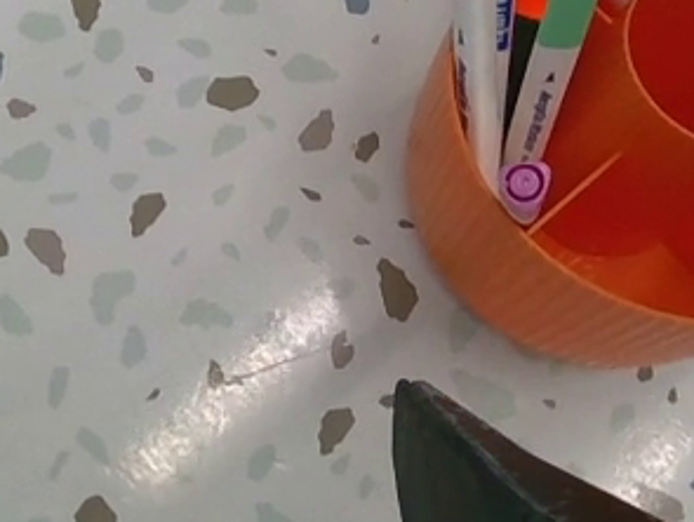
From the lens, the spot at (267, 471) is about 32.8 centimeters away.
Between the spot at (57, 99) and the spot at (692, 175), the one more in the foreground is the spot at (692, 175).
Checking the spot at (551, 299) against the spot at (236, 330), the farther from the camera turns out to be the spot at (236, 330).
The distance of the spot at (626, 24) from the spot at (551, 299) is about 8.3 centimeters.
